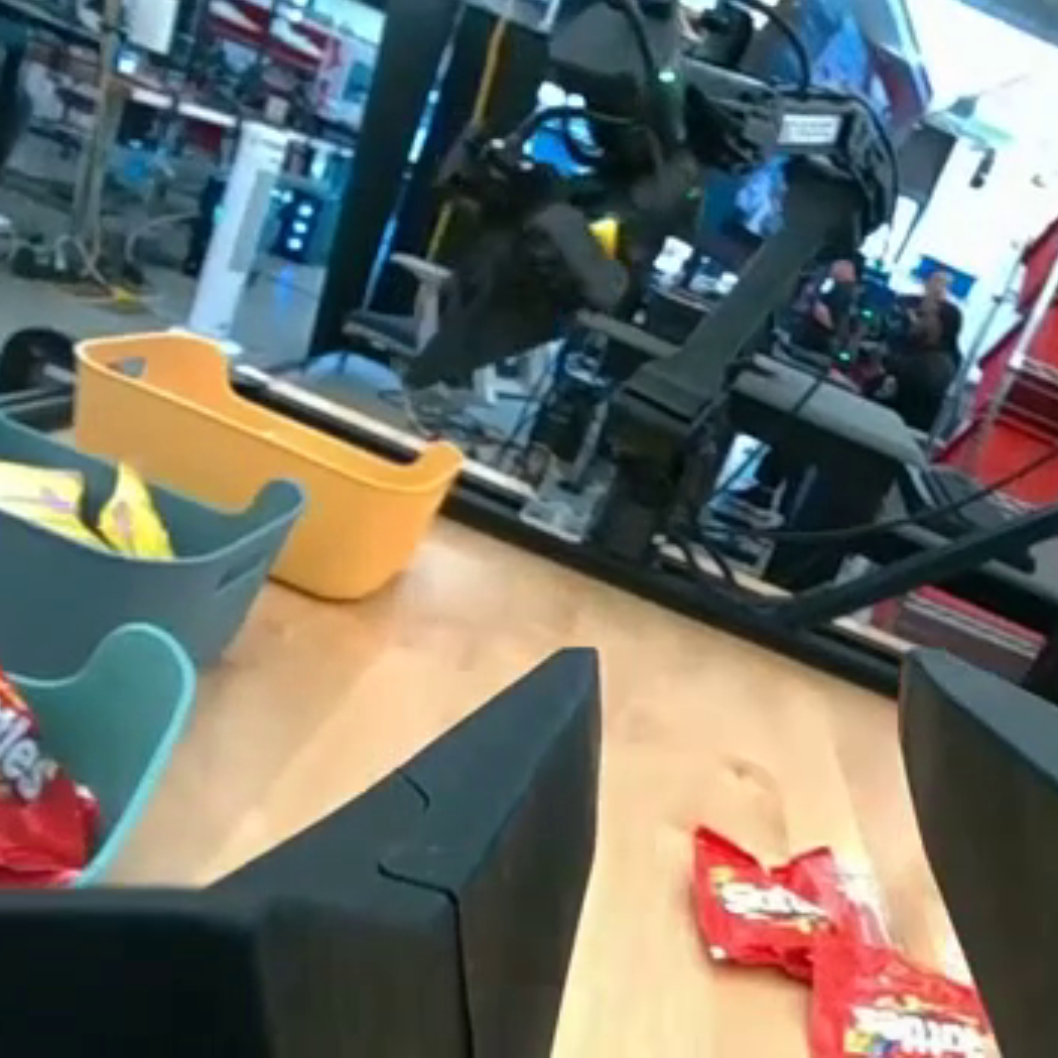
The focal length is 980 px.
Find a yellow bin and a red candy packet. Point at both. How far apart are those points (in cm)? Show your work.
Yellow bin: pixel (161, 418), depth ≈ 50.5 cm
Red candy packet: pixel (893, 1011), depth ≈ 38.3 cm
Offset across the image ≈ 42.8 cm
Depth offset = 50.5 - 38.3 = 12.2 cm
Total distance = √(offset across the image² + depth offset²) = √(42.8² + 12.2²) = 44.5 cm
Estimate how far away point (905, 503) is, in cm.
131.6
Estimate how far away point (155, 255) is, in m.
4.24
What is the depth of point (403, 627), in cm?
55.7
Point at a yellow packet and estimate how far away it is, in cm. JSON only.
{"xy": [128, 518], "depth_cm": 40.7}
